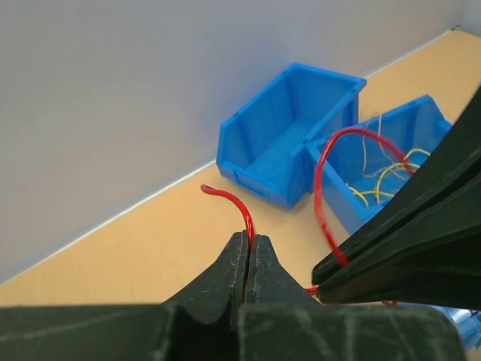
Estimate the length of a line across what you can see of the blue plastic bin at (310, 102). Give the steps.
Actual size ≈ 24.7 cm
Opposite edges: (246, 188), (324, 70)
Size in pixels = sqrt((324 - 246)^2 + (188 - 70)^2) = 141 px
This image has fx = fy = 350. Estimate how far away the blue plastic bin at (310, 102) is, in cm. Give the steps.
Depth = focal length * actual size / size in pixels = 350 * 24.7 / 141 = 61.3 cm
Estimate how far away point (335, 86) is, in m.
0.603
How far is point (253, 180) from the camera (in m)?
0.551
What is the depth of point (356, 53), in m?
0.716
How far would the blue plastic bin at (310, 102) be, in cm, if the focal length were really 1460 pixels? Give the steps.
Depth = focal length * actual size / size in pixels = 1460 * 24.7 / 141 = 255.8 cm
